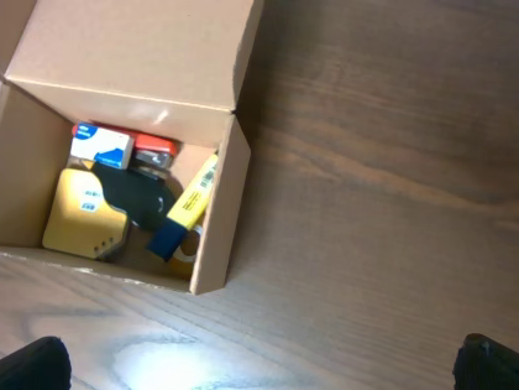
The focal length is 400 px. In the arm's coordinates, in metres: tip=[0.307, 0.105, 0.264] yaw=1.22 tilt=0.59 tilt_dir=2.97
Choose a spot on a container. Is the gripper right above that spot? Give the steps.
Container: pixel (11, 156)
Where the gripper would land: (293, 306)
Error right in the picture ≈ -0.235 m
Error up in the picture ≈ 0.124 m
Picture right, in the arm's axes = (cos(yaw), sin(yaw)) = (cos(1.22), sin(1.22)) = (0.344, 0.939)
Picture up, in the arm's axes = (-sin(yaw), cos(yaw)) = (-0.939, 0.344)
Move = error right * picture right + error up * picture up = -0.235 * (0.344, 0.939) + 0.124 * (-0.939, 0.344) = (-0.197, -0.178) m
New position = tip + move = (0.307, 0.105) + (-0.197, -0.178) = (0.110, -0.073) m
Distance to move = sqrt((-0.197)^2 + (-0.178)^2) = 0.266 m
Lined up (within 0.02 m)? 0.266 >= 0.02, so no
